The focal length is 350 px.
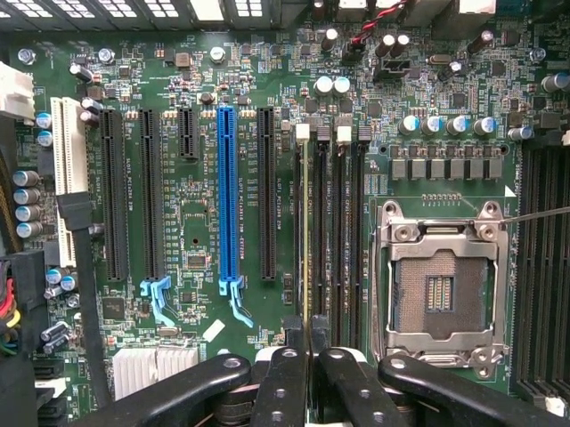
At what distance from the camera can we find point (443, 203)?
0.632 ft

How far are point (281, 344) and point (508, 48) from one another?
0.204m

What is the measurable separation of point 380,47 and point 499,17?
6.9 cm

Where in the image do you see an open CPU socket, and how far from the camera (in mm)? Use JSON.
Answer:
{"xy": [442, 288], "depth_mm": 195}

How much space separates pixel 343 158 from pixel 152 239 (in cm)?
11.1

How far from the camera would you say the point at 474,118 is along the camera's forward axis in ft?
0.620

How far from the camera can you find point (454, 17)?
16.2 cm

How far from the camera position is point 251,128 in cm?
18.8

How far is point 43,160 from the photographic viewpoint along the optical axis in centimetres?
18.4

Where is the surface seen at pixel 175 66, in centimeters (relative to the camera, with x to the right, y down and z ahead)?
(-5.8, -8.1, 18.5)

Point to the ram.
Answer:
(305,230)

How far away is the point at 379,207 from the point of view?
0.191 m

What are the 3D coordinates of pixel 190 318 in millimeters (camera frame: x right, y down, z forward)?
(-53, 57, 196)

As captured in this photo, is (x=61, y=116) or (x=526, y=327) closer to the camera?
(x=61, y=116)

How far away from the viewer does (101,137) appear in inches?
7.09

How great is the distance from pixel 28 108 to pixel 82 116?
1.29 inches

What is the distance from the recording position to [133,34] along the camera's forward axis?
0.602ft
